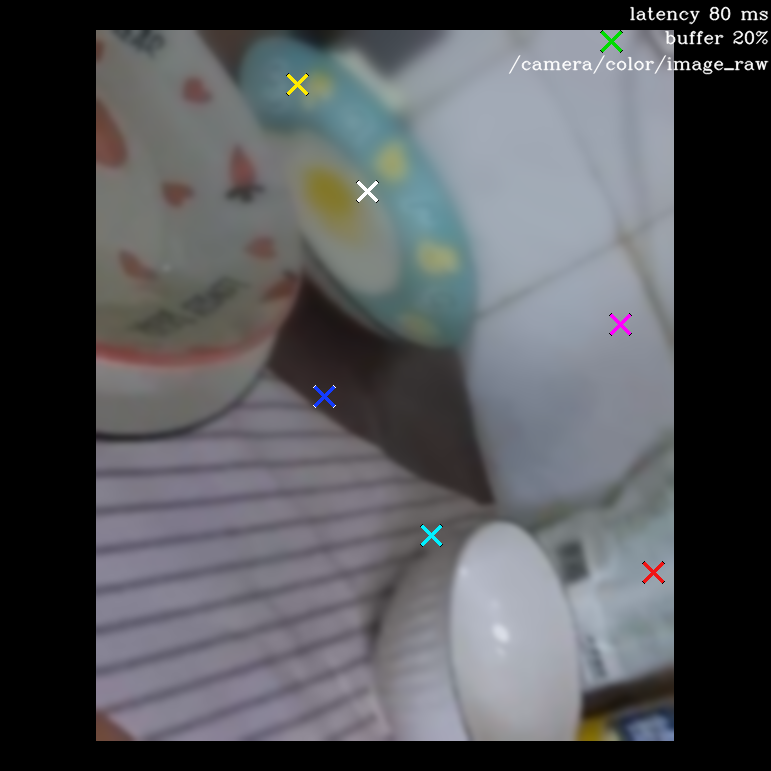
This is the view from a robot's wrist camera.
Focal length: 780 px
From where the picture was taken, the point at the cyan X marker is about 401 millimetres away.
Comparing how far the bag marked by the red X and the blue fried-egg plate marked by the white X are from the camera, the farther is the blue fried-egg plate.
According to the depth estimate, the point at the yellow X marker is 449 millimetres from the camera.
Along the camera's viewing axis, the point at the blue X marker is 367 millimetres out.
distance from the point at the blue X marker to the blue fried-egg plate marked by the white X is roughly 172 millimetres
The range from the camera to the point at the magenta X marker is 458 millimetres.
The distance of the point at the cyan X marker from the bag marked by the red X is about 125 millimetres.
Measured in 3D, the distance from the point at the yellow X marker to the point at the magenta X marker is 241 millimetres.
